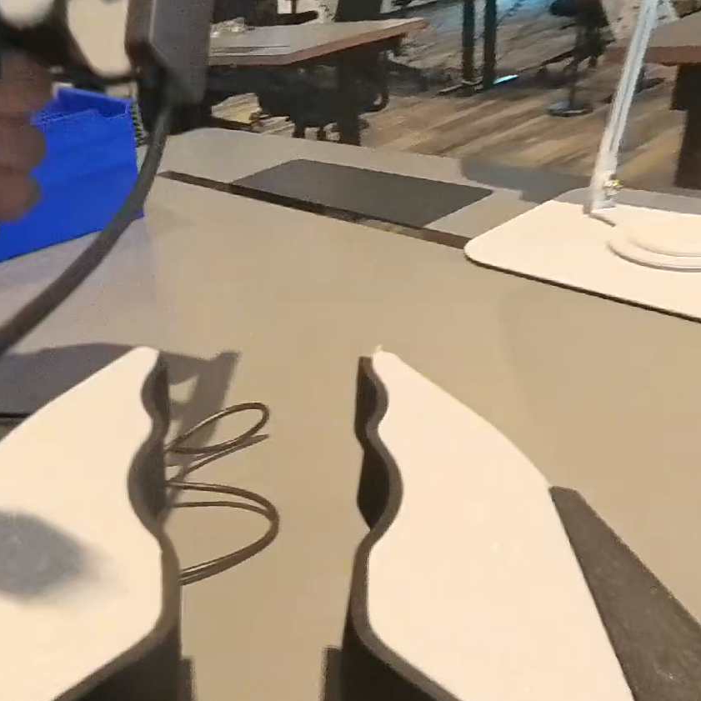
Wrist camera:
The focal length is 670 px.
From the lens, the table at 589,465 is about 282 millimetres away.
The actual distance between the blue bin at 87,162 and the table at 589,465 is close to 481 millimetres.
Pixel 297,607 is at a depth of 225 millimetres.
The blue bin at 87,162 appears at a camera distance of 569 millimetres.
Seen from the camera, pixel 279,178 lies at a depth of 694 millimetres.
